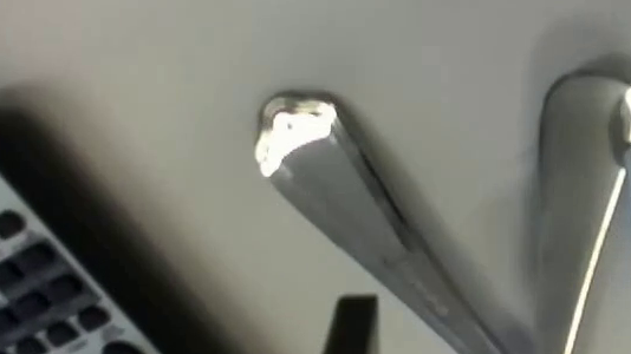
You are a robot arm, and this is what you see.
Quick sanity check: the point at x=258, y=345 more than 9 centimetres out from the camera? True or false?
True
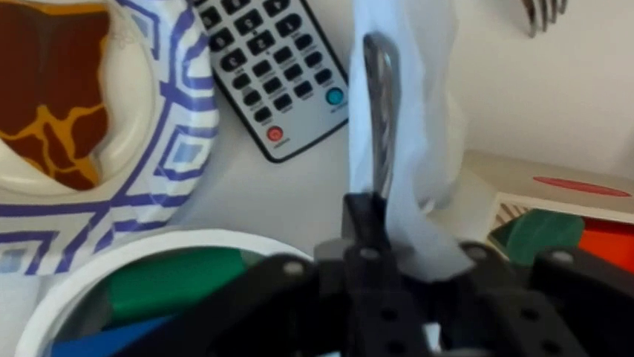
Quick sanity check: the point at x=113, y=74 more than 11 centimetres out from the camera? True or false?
True
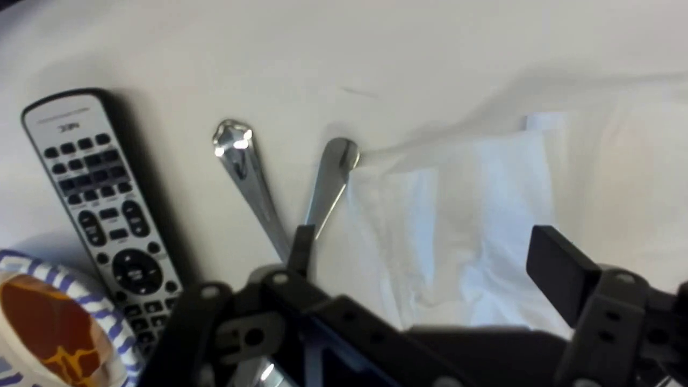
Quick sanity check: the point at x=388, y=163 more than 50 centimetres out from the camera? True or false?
False
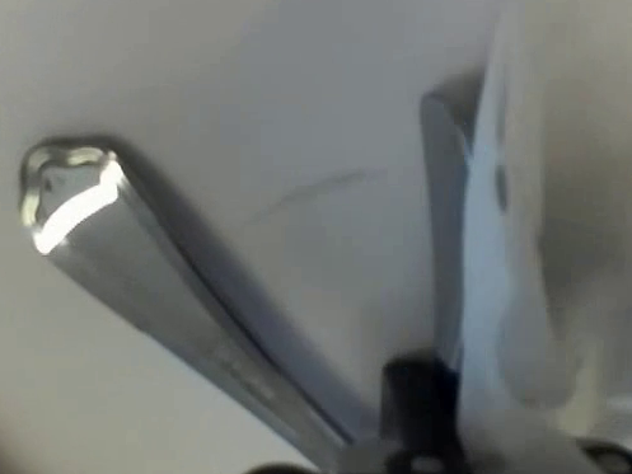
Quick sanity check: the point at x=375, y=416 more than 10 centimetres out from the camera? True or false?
True
